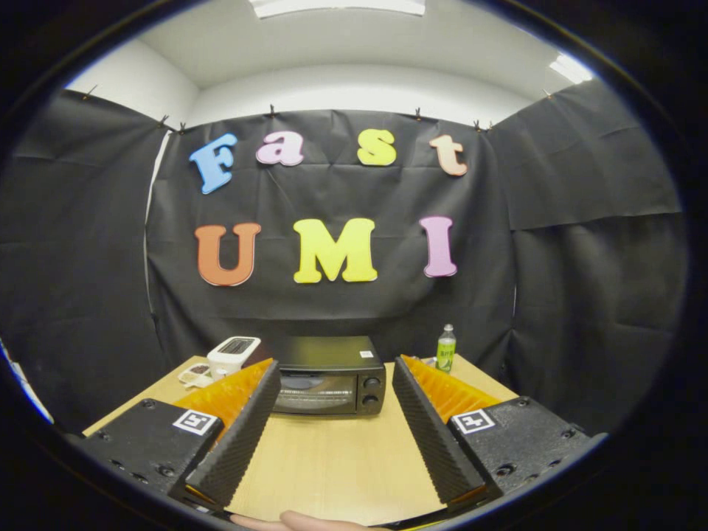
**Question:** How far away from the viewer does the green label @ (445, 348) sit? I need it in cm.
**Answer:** Roughly 76.0 centimeters from the viewpoint.

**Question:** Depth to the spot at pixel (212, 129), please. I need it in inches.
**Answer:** The spot at pixel (212, 129) sits about 39.4 inches away.

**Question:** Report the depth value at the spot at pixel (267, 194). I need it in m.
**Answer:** I'd say 1.023 meters.

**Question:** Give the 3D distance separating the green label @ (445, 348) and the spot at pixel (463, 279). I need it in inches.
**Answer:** Approximately 17.9 inches.

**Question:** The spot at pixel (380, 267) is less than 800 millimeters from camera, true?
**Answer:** no

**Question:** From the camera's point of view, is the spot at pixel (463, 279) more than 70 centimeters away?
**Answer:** yes

